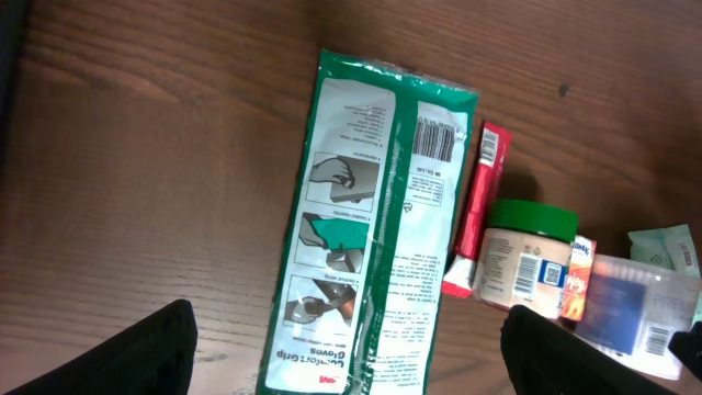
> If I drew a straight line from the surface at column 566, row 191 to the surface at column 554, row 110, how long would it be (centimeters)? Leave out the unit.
8.0
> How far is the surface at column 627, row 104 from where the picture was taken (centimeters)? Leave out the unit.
36.6
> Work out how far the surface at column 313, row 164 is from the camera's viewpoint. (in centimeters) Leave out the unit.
26.7
